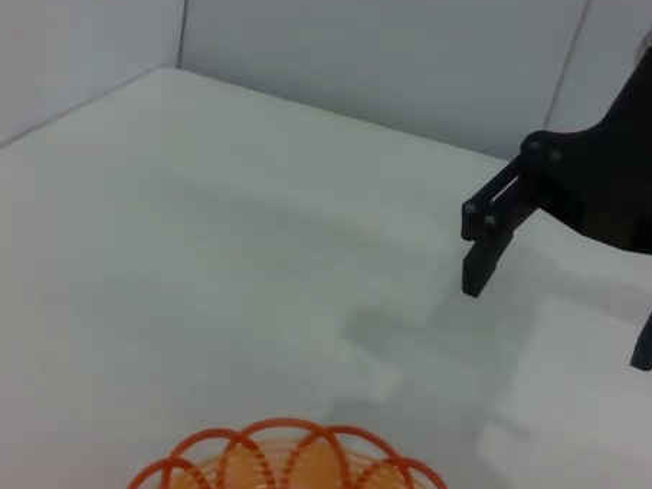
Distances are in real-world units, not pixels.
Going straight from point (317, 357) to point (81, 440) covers 0.152 meters.
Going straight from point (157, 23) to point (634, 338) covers 0.530 meters.
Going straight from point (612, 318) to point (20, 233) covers 0.406 meters.
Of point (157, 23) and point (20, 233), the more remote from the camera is point (157, 23).
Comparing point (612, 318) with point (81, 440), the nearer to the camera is point (81, 440).
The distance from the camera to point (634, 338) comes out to 0.610 meters.
